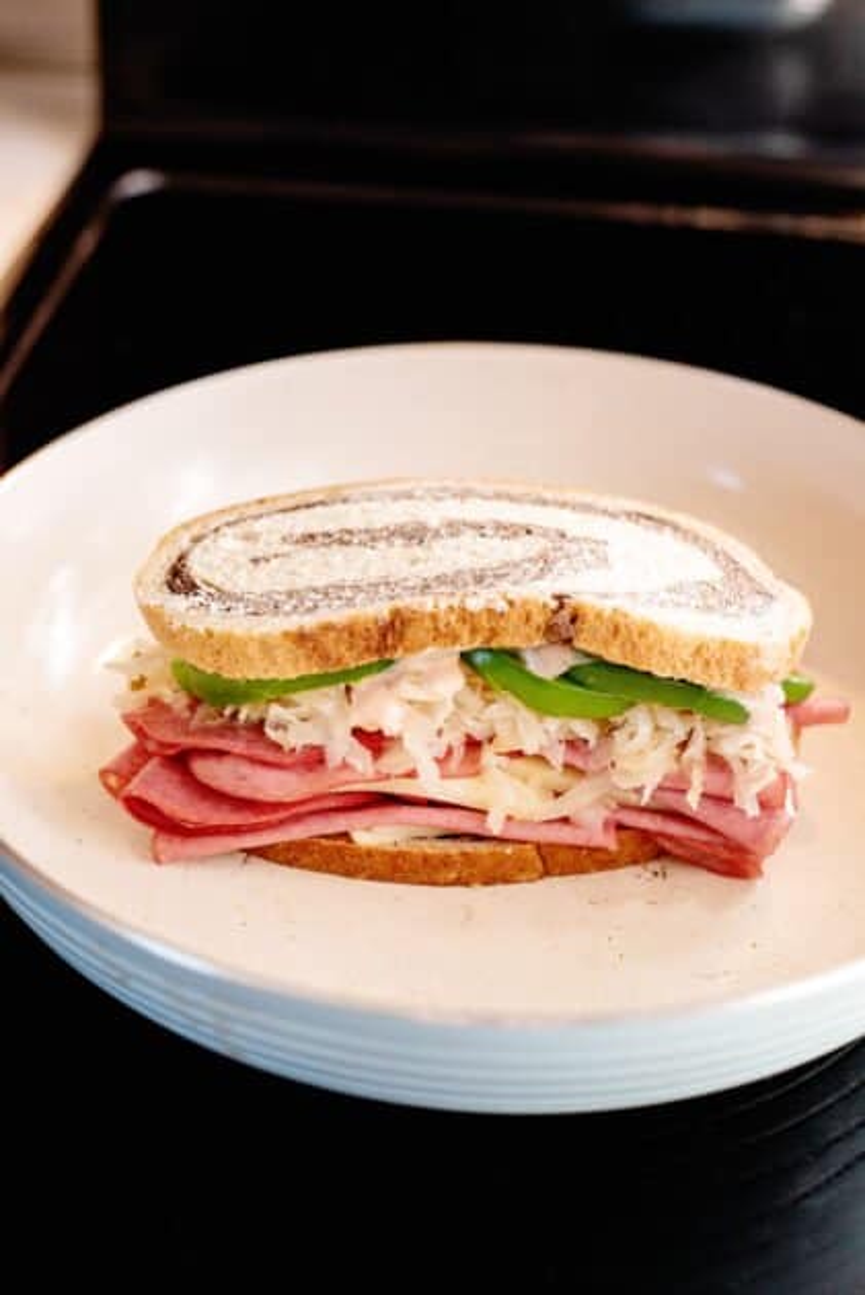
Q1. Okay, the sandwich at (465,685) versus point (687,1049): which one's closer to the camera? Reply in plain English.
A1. Point (687,1049) is nearer the lens.

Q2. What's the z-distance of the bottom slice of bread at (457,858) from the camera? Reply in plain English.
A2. Estimated at 0.598 meters.

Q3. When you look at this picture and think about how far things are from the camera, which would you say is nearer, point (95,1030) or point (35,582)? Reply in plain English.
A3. Point (95,1030), by the look of it.

